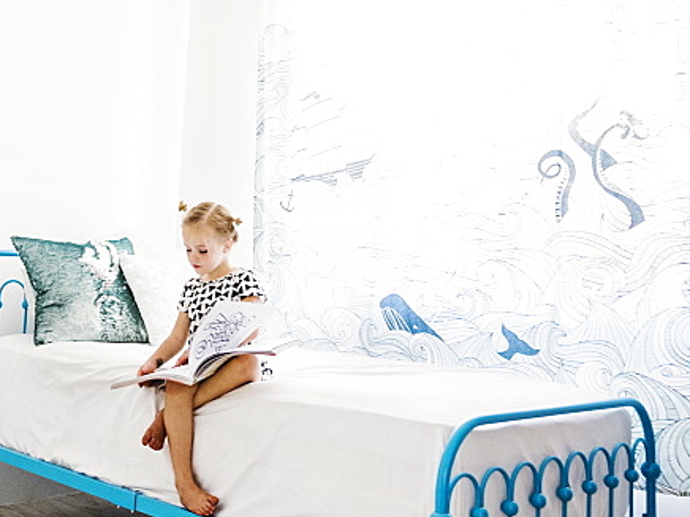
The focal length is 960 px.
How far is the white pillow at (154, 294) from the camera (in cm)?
339.5
